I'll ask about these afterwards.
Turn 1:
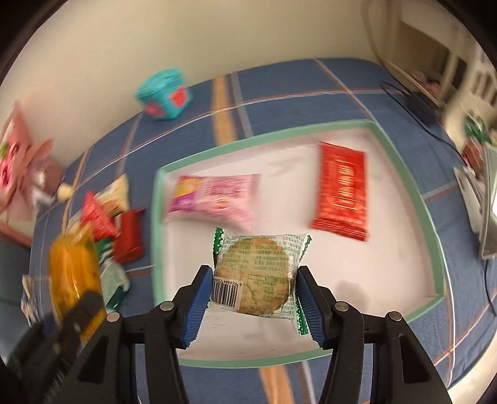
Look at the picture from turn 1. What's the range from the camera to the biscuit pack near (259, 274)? roughly 109 millimetres
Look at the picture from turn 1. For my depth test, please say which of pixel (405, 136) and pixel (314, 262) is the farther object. pixel (405, 136)
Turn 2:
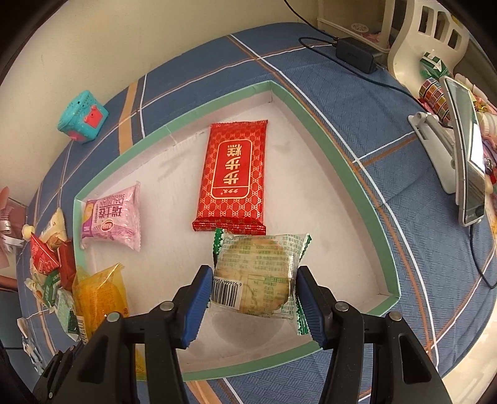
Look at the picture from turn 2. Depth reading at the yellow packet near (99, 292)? roughly 106 millimetres
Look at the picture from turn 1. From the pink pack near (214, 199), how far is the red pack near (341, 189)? roughly 130 millimetres
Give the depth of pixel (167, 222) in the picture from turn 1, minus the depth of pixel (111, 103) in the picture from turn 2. -61 millimetres
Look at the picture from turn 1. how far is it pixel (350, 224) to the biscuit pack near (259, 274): roughly 114 millimetres
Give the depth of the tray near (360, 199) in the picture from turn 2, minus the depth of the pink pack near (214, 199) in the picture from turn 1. -57 millimetres
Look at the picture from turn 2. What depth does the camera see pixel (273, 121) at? roughly 178 millimetres
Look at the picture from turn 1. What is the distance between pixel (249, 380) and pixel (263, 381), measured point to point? roughly 14 millimetres
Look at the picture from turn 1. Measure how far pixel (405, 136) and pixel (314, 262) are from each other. roughly 247 millimetres
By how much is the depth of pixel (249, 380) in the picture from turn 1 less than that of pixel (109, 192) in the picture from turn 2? 51 millimetres
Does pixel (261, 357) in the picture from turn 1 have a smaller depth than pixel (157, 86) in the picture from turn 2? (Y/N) Y
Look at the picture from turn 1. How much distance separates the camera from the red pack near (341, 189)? roughly 183 millimetres
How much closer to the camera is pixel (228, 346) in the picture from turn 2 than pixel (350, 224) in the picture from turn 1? 36 millimetres
